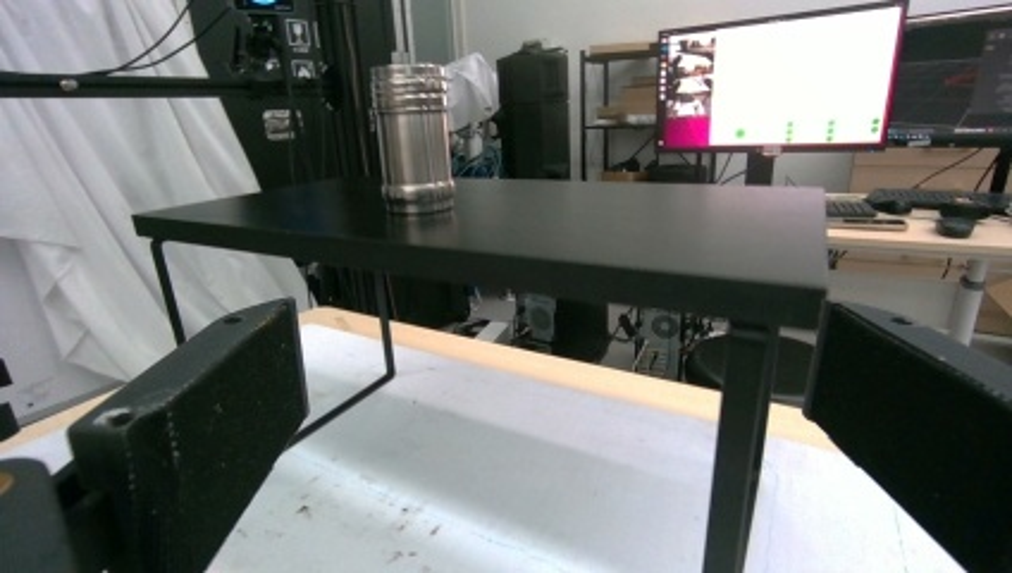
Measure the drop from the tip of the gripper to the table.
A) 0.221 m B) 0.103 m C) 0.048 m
A
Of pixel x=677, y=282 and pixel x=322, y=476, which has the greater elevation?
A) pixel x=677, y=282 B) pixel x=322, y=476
A
